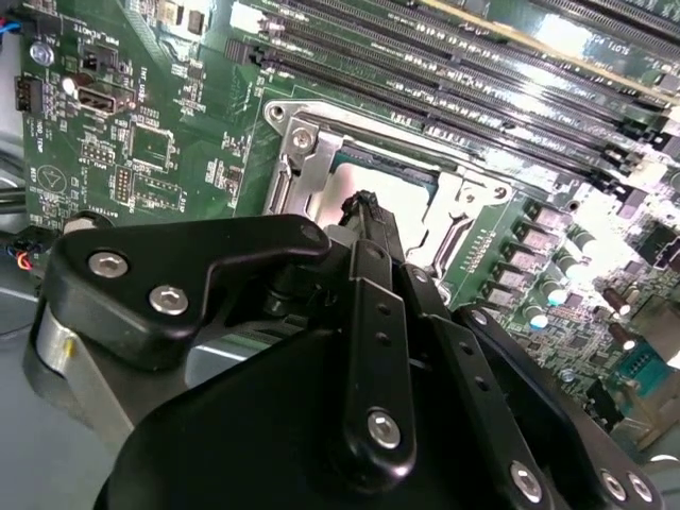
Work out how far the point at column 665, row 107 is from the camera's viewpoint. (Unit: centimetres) 13.7
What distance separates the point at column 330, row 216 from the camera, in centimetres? 17.5
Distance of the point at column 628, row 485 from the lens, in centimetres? 8.0
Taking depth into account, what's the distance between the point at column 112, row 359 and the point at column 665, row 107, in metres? 0.173
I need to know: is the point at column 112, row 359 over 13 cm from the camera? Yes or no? No
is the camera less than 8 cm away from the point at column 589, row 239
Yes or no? No
